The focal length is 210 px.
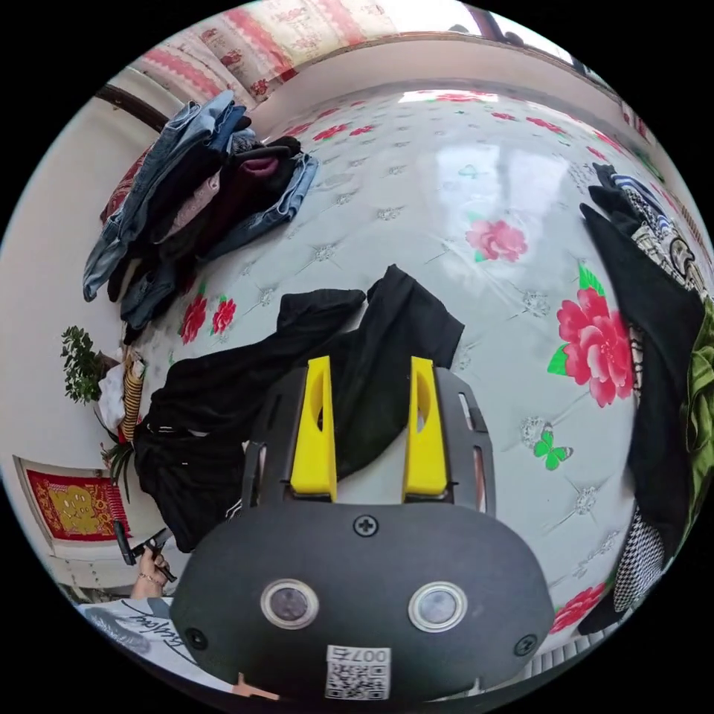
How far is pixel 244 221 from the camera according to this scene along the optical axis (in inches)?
12.97

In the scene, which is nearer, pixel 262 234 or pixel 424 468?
pixel 424 468

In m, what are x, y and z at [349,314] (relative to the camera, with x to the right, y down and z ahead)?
(-0.009, -0.054, 0.225)

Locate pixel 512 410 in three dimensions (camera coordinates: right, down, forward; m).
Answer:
(0.134, 0.041, 0.151)

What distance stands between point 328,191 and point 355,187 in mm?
56

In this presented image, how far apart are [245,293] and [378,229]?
9.40 inches

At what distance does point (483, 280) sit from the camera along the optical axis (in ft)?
0.599

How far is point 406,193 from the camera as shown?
0.795 ft

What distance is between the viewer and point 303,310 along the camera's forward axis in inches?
9.30

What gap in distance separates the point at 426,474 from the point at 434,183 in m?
0.360

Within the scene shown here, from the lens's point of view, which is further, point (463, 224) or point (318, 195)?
point (318, 195)

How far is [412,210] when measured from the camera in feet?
0.760

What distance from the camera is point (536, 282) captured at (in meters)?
0.161

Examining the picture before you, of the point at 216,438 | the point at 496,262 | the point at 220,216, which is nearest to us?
the point at 496,262

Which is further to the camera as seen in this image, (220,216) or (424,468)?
(220,216)

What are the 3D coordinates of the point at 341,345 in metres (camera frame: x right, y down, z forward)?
(-0.018, -0.019, 0.220)

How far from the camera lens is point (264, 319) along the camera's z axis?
0.281 m

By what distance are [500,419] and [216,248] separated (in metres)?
0.604

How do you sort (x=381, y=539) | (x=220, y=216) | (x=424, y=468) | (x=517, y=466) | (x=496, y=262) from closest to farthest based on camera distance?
1. (x=381, y=539)
2. (x=424, y=468)
3. (x=517, y=466)
4. (x=496, y=262)
5. (x=220, y=216)

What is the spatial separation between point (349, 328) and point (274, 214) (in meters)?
0.265

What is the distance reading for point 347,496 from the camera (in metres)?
0.184

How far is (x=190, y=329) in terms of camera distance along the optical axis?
1.249 ft

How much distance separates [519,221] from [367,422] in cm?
30.0
